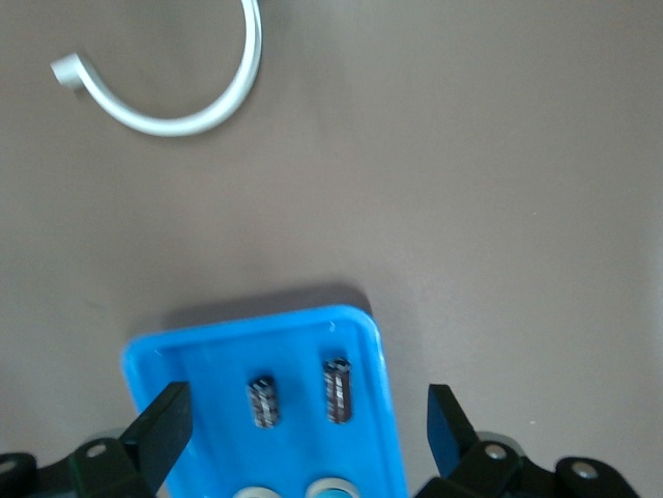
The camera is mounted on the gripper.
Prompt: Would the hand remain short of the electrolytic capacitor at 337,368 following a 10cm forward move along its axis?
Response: yes

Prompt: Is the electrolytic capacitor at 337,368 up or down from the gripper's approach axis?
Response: down

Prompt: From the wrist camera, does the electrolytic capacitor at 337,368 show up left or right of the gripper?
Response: right

